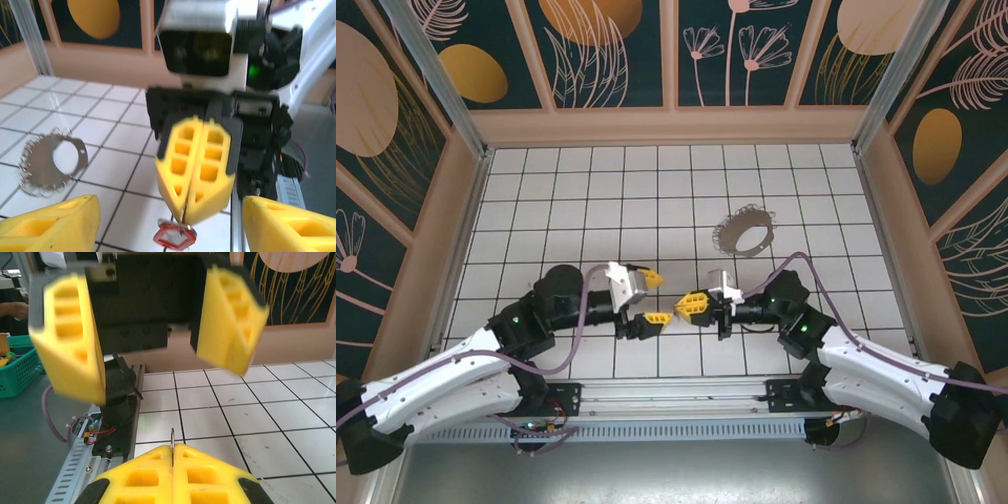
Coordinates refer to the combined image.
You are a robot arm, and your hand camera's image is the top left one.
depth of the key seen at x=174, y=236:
13 cm
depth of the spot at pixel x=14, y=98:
66 cm
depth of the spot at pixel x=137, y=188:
41 cm
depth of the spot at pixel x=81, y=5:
68 cm
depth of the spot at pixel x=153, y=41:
69 cm
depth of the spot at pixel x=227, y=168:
13 cm
